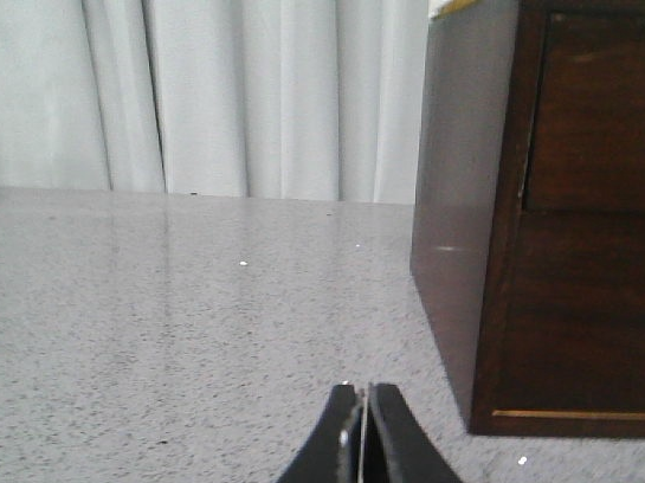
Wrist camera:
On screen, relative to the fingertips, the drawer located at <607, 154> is higher.
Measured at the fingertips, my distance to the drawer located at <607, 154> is 7.6 in.
